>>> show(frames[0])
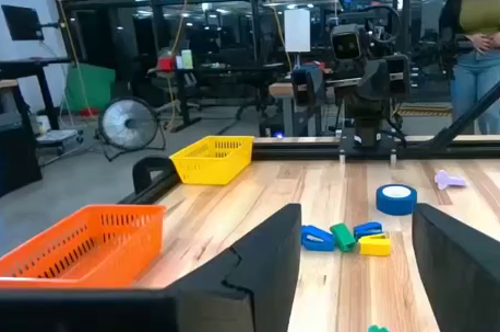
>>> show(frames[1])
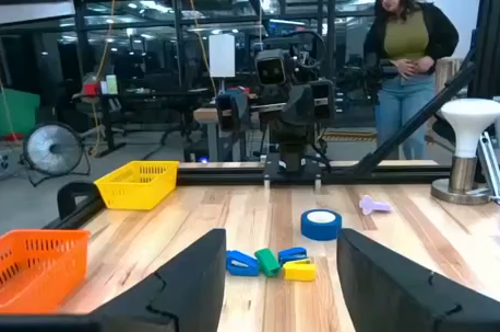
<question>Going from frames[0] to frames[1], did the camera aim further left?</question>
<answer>No.</answer>
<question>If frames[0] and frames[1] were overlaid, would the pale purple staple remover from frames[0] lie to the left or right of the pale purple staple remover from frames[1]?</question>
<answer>Right.</answer>
